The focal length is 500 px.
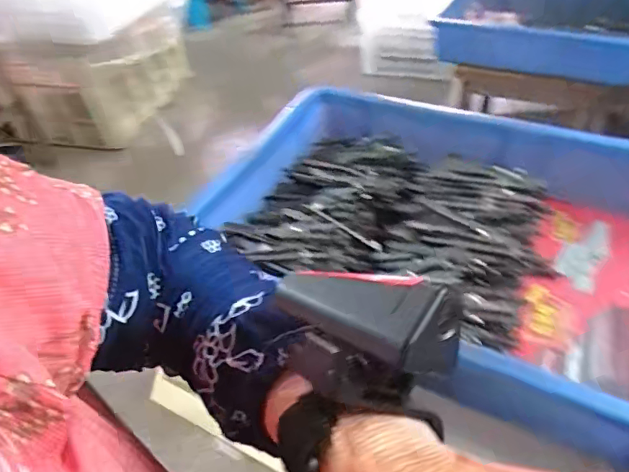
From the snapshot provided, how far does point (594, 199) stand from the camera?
483 millimetres

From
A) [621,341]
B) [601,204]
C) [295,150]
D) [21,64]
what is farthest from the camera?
[21,64]

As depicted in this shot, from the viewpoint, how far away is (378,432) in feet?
0.55

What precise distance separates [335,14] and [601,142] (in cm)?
205.8

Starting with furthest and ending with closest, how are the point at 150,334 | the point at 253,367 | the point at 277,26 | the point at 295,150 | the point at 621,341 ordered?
the point at 277,26, the point at 295,150, the point at 621,341, the point at 150,334, the point at 253,367

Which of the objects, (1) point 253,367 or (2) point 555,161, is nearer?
(1) point 253,367

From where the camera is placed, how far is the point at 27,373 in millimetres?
157

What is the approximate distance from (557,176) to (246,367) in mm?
400

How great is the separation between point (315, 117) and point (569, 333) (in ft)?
1.07

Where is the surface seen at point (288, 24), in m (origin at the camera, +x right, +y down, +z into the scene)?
(-0.112, -0.929, 2.281)

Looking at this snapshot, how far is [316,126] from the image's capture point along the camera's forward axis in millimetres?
552

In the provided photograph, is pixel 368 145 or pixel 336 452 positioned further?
pixel 368 145

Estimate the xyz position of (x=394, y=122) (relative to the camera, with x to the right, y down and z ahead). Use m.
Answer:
(0.085, -0.118, 0.534)

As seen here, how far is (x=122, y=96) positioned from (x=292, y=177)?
1.26 m

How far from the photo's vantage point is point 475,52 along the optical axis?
847 mm

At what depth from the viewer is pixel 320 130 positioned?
1.825ft

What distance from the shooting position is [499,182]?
1.465 ft

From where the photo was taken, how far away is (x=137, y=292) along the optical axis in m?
0.25

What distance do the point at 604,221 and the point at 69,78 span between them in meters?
1.50

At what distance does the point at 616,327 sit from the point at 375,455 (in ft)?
1.02

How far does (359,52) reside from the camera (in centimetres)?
196.6

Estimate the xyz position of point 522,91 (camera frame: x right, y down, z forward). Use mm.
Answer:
(360, -247, 875)
